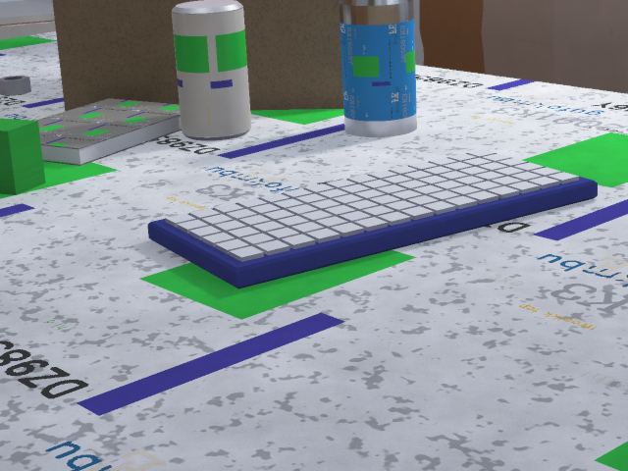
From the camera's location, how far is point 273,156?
3.579 ft

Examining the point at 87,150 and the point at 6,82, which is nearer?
the point at 87,150

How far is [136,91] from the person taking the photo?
1.292 metres

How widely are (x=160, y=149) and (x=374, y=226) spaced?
36.3 centimetres

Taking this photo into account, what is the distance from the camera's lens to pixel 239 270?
77.1 centimetres

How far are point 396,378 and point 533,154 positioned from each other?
46.0 centimetres

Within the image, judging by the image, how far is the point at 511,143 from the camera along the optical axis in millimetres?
1091

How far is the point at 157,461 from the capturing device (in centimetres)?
56.5

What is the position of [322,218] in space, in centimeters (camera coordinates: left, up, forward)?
(-0.6, 1.2, 85.2)

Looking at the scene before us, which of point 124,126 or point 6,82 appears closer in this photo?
point 124,126

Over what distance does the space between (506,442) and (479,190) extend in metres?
0.354

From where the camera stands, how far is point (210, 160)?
1.089 m

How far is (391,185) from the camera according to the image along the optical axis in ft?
3.014

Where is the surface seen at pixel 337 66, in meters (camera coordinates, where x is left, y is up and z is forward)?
(-0.023, 0.169, 1.252)

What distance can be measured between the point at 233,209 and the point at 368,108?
0.947 feet

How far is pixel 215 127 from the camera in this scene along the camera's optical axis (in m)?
1.151

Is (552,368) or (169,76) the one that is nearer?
(552,368)

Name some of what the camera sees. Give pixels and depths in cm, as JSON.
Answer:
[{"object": "book", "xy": [105, 130], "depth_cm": 115.4}, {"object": "keyboard", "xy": [364, 215], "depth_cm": 85.2}]
